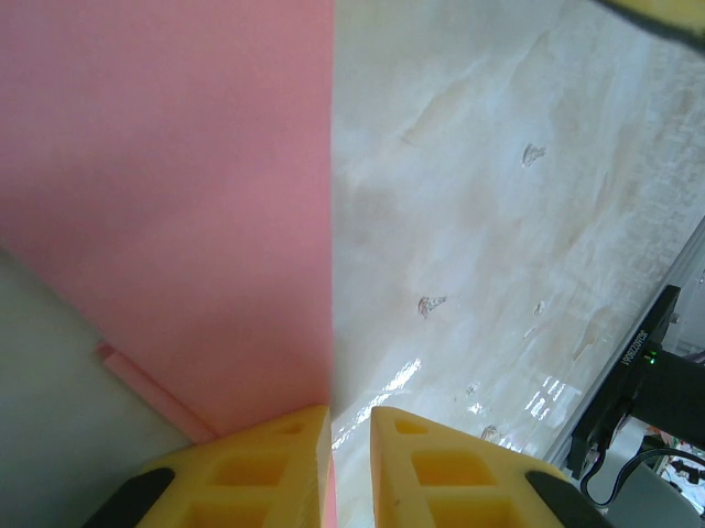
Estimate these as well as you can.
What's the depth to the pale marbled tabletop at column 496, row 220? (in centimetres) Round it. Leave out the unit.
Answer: 12
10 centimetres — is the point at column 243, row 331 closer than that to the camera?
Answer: yep
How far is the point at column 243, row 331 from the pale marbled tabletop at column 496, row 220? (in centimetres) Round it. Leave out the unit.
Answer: 8
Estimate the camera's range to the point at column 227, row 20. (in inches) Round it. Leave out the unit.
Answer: 2
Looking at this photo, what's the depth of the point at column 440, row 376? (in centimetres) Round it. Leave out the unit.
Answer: 13
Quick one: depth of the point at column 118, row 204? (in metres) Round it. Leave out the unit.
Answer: 0.05
